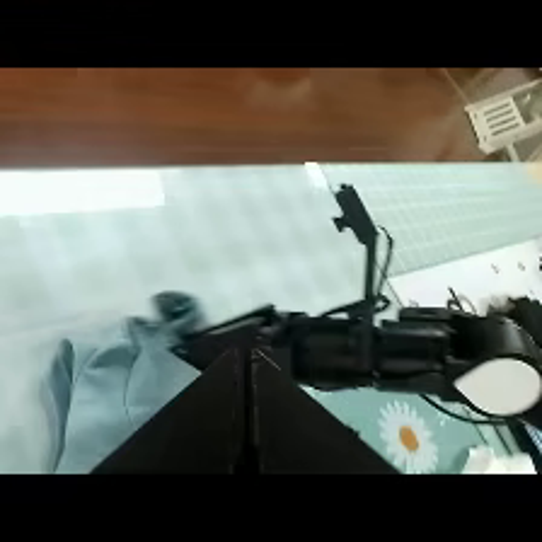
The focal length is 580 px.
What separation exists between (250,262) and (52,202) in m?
0.283

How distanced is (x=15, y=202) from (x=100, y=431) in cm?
27.3

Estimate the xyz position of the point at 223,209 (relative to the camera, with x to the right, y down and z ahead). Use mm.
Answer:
(-42, -105, 855)

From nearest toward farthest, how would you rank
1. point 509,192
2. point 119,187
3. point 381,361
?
point 381,361, point 119,187, point 509,192

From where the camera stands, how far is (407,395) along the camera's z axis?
2.898 feet

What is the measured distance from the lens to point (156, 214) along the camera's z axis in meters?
0.767

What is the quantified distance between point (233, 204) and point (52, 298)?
1.136ft

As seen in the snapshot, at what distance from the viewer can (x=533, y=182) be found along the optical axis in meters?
1.820

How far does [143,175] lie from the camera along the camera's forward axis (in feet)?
2.595

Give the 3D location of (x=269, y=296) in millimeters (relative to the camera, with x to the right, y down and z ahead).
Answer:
(24, 22, 813)

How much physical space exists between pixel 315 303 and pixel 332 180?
318 millimetres

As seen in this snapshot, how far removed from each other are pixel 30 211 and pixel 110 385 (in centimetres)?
21.8

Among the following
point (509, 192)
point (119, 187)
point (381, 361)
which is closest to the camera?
point (381, 361)

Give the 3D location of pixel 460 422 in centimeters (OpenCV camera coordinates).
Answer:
(33.3, 22.7, 92.8)

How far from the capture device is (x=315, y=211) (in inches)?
39.25

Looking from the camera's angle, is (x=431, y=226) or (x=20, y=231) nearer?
(x=20, y=231)

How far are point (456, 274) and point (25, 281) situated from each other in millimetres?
865

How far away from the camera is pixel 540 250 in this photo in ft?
5.035

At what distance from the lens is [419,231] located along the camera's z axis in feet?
3.903

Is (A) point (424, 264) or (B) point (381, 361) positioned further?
(A) point (424, 264)

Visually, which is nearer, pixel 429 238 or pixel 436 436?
pixel 436 436

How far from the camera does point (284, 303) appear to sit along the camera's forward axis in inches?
32.41

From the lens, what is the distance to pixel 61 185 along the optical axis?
2.285 feet
